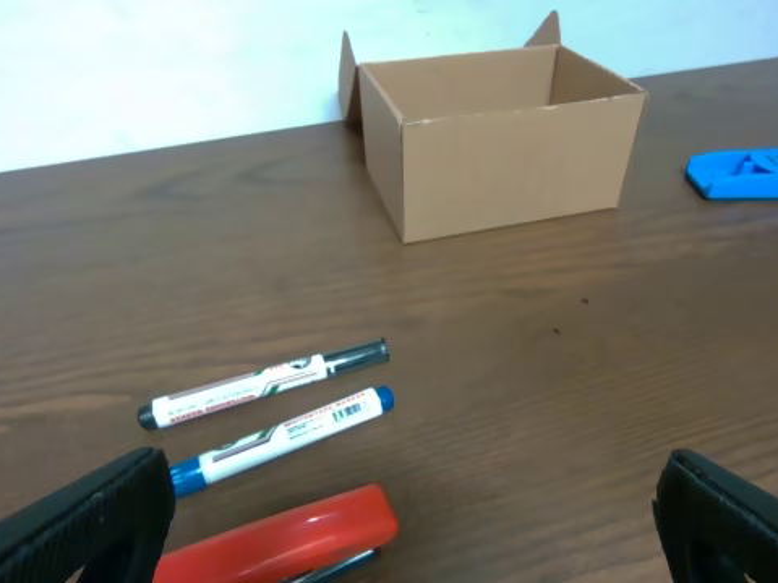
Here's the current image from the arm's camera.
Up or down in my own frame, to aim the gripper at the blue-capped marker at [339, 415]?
The gripper should go down.
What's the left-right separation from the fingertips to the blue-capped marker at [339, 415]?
0.036 m left, more or less.
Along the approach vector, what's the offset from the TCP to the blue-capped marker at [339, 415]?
Estimated 0.148 m.
